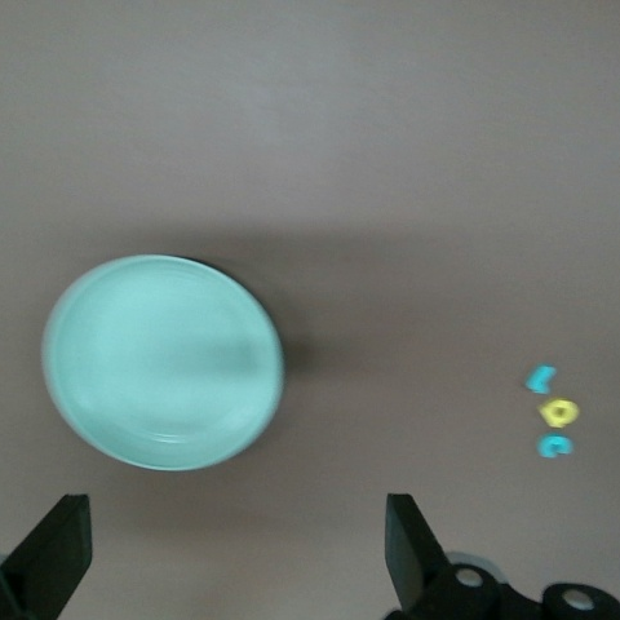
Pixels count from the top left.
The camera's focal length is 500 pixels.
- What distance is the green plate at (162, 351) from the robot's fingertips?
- around 29.3 cm
